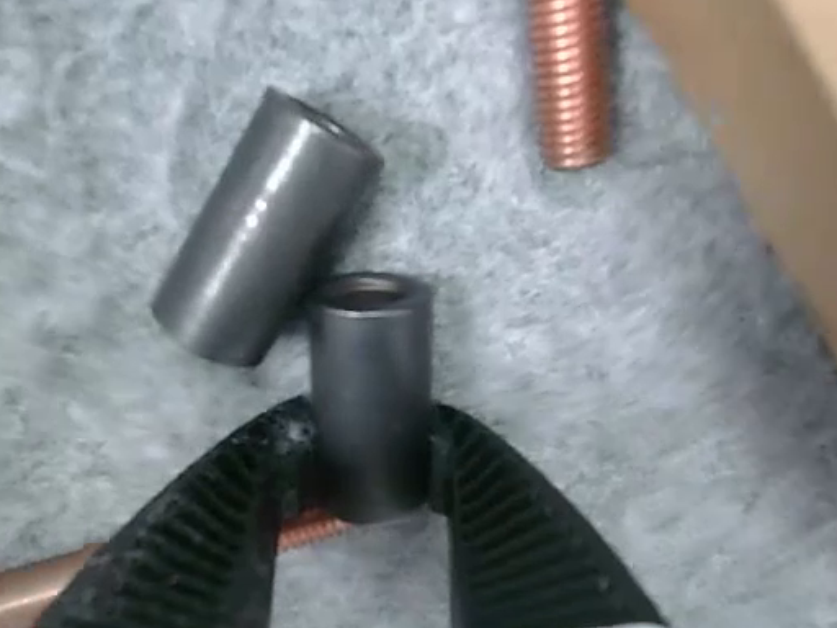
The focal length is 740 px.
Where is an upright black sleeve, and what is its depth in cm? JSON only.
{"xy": [368, 391], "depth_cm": 10.0}
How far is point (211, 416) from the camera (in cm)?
11.6
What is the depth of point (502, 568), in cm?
9.4
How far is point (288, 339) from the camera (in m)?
0.113
